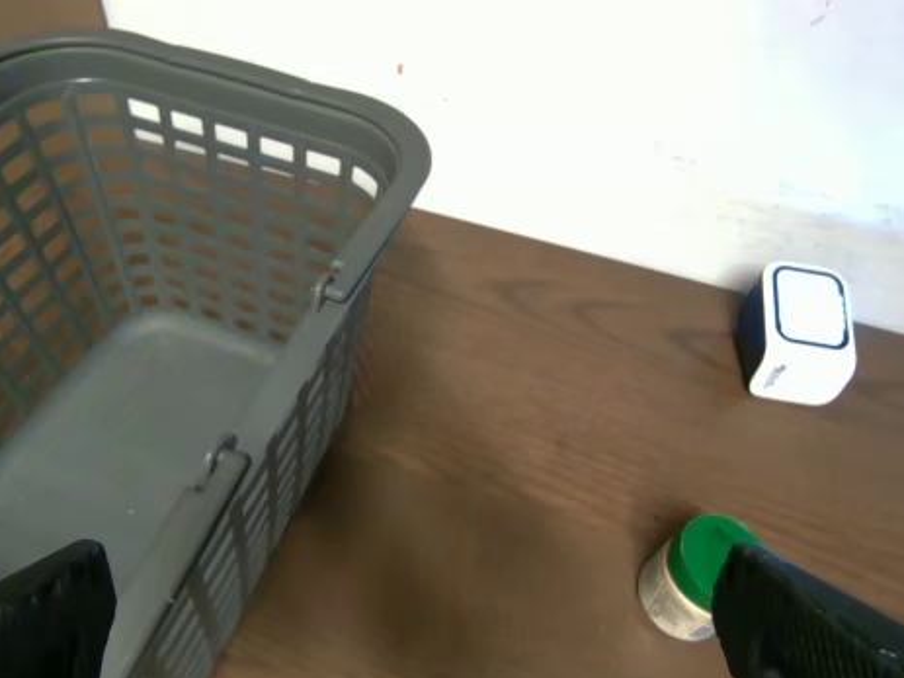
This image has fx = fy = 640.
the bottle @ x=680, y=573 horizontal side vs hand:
Right
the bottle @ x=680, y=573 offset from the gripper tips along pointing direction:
25.8 centimeters
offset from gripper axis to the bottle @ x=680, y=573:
Right 19.0 centimeters, down 26.1 centimeters
